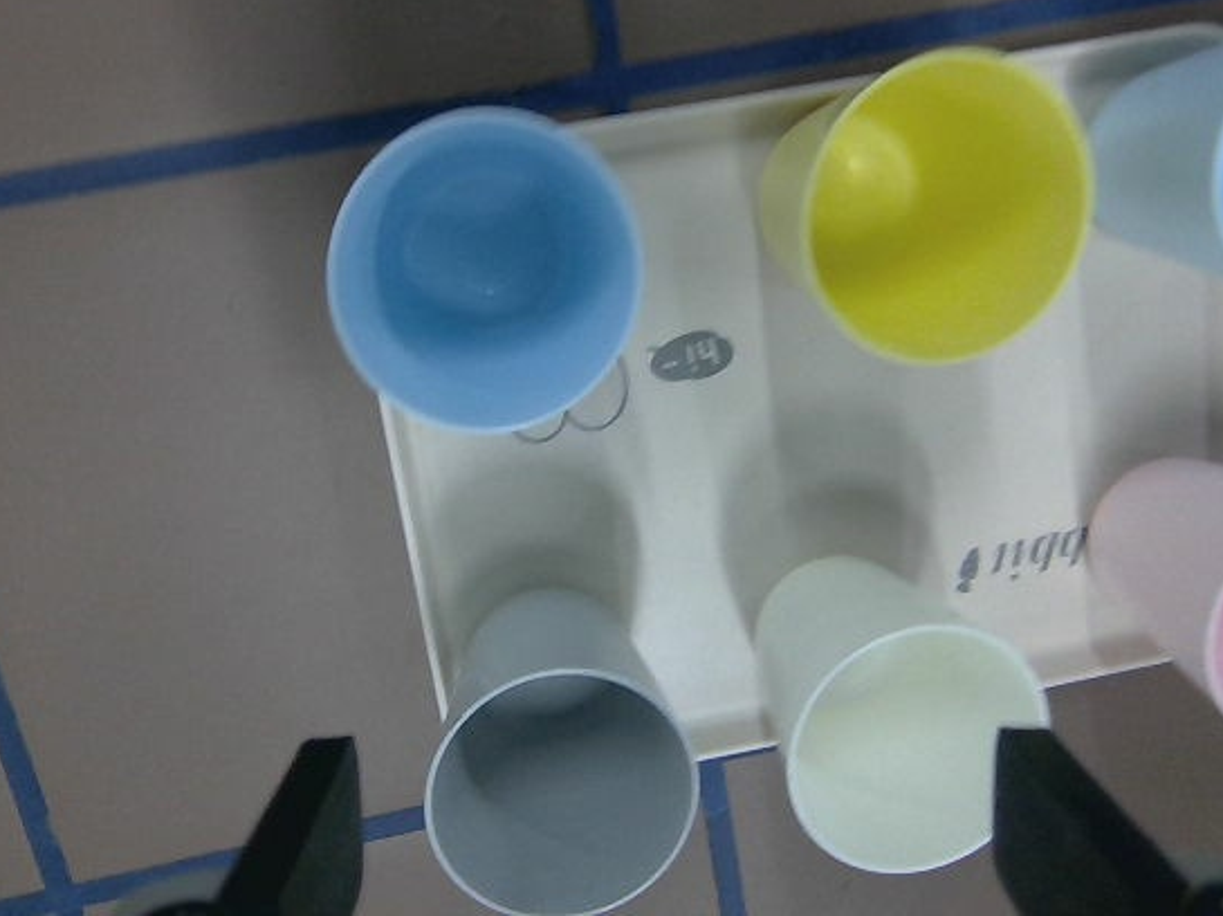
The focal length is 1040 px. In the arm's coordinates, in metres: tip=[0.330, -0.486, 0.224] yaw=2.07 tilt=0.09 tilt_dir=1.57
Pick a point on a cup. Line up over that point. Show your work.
Cup: at (889, 697)
Spot straight below the gripper: (582, 448)
Gap right in the picture: about 0.102 m
Gap up in the picture: about -0.083 m
Picture right, in the arm's axes = (cos(yaw), sin(yaw)) = (cos(2.07), sin(2.07)) = (-0.479, 0.878)
Picture up, in the arm's axes = (-sin(yaw), cos(yaw)) = (-0.878, -0.479)
Move = gap right * picture right + gap up * picture up = 0.102 * (-0.479, 0.878) + (-0.083) * (-0.878, -0.479) = (0.024, 0.129) m
Target = tip + move = (0.330, -0.486) + (0.024, 0.129) = (0.354, -0.357) m
Distance to move = sqrt(0.024^2 + 0.129^2) = 0.131 m
Lined up before moving (within 0.02 m)? 0.131 >= 0.02, so no
